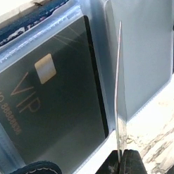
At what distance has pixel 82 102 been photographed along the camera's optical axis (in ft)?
0.484

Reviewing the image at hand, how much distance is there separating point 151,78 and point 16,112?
0.103 meters

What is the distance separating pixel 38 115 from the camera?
5.16 inches

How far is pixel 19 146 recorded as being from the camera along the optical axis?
0.130 meters

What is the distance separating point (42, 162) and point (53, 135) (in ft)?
0.094

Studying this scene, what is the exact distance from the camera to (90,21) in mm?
138

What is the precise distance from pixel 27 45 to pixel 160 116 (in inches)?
6.91

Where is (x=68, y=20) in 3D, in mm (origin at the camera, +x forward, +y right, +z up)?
(129, -7, 26)

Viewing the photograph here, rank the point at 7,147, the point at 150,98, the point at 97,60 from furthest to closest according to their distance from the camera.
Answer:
the point at 150,98
the point at 97,60
the point at 7,147

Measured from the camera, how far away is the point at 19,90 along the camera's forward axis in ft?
0.400

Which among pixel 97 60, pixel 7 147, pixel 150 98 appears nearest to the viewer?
pixel 7 147

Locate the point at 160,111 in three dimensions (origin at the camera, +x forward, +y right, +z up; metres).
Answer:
(0.261, 0.064, -0.021)

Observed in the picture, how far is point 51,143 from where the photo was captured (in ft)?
0.460

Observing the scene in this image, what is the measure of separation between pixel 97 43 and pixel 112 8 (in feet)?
0.057

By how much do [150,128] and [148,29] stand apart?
114 mm

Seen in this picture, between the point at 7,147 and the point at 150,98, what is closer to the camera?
the point at 7,147

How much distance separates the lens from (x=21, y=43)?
4.62 inches

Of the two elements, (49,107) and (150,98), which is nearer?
(49,107)

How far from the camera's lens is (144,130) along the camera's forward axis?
0.254 m

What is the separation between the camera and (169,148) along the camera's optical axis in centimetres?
32.6

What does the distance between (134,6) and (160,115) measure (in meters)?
0.134

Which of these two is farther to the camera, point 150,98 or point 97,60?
point 150,98

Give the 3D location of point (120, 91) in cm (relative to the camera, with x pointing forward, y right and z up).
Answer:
(16.3, 1.8, -0.3)
